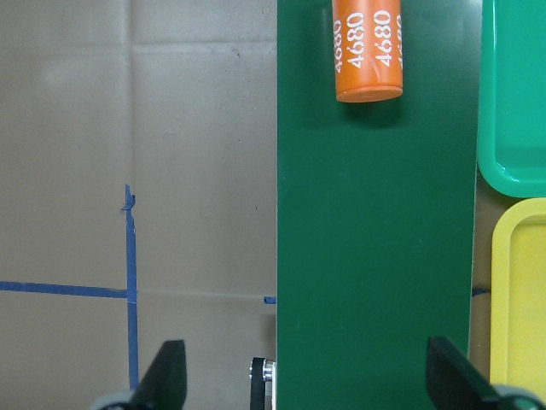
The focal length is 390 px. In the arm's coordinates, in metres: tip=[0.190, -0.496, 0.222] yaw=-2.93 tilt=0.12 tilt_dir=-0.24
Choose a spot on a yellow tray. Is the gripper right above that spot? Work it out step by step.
Yellow tray: at (518, 264)
Where the gripper would land: (311, 272)
Gap right in the picture ≈ 0.185 m
Gap up in the picture ≈ -0.006 m (measured parallel to the ground, though from here the point appears above the landing spot)
Picture right, in the arm's axes = (cos(yaw), sin(yaw)) = (cos(-2.93), sin(-2.93)) = (-0.978, -0.210)
Picture up, in the arm's axes = (-sin(yaw), cos(yaw)) = (0.210, -0.978)
Move = gap right · picture right + gap up · picture up = 0.185 · (-0.978, -0.210) + (-0.006) · (0.210, -0.978) = (-0.182, -0.033) m
New position = tip + move = (0.190, -0.496) + (-0.182, -0.033) = (0.008, -0.529) m
Length of the move = √((-0.182)² + (-0.033)²) = 0.185 m
Lined up (within 0.02 m)? 0.185 ≥ 0.02, so no
